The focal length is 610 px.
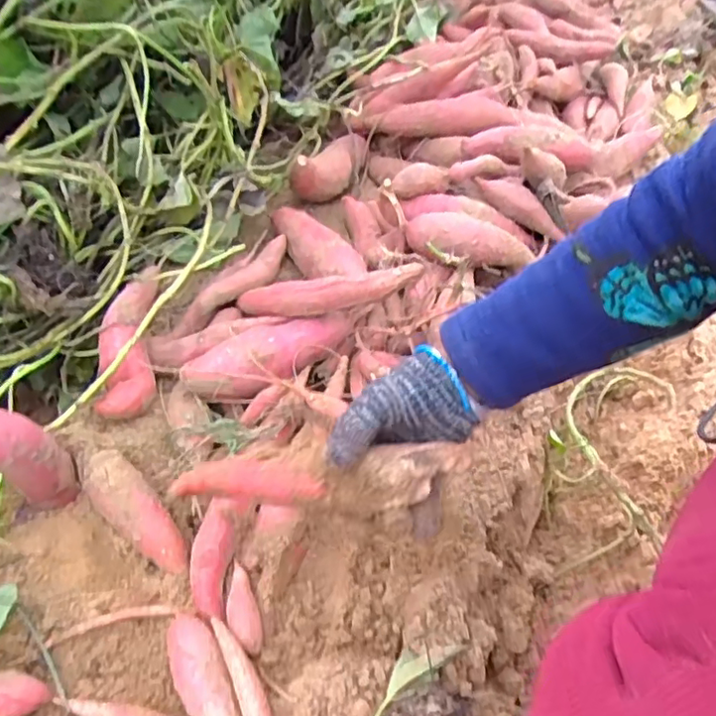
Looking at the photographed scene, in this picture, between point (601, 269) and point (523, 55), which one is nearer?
point (601, 269)

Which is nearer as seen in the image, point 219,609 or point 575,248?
point 575,248

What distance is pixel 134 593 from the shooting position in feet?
1.776

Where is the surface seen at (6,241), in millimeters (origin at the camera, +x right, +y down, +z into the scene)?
(-367, -122, 633)

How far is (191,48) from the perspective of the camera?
2.486 ft

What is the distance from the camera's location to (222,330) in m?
0.658

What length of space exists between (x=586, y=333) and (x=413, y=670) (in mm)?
290

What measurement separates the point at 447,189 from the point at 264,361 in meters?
0.341

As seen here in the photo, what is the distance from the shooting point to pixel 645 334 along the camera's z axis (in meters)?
0.384

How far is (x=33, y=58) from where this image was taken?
0.654 metres

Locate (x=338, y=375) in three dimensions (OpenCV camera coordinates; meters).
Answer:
(-0.021, 0.019, 0.646)

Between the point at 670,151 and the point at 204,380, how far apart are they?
887mm

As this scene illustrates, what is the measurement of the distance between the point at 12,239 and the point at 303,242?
1.076 feet

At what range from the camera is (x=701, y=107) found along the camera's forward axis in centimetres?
119.8

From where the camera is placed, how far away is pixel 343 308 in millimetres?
640

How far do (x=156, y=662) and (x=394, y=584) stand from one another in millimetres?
215

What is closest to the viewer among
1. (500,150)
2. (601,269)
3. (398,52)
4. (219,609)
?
(601,269)

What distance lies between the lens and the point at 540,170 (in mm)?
780

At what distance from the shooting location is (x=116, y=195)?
2.175 ft

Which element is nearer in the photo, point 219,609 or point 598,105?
point 219,609

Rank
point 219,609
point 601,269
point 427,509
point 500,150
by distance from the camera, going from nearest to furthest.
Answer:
point 601,269
point 427,509
point 219,609
point 500,150

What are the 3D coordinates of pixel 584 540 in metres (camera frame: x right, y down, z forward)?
(0.234, 0.189, 0.626)

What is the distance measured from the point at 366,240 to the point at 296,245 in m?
0.095
